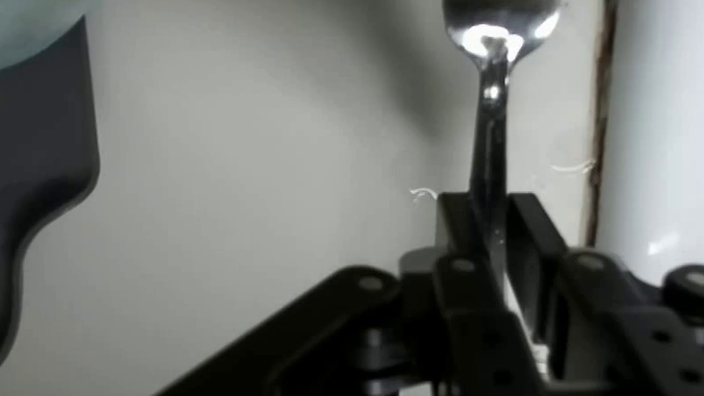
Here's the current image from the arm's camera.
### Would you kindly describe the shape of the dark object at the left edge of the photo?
It is broad at the top and curves inward to a narrower part lower down.

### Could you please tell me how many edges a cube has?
A cube has twelve edges.

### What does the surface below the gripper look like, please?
It is a plain, smooth, pale grey or off-white surface.

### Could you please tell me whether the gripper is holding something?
Yes, the gripper is holding a shiny metal utensil.

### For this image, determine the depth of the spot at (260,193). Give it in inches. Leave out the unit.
8.0

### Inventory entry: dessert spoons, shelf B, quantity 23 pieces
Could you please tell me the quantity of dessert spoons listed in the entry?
23 pieces

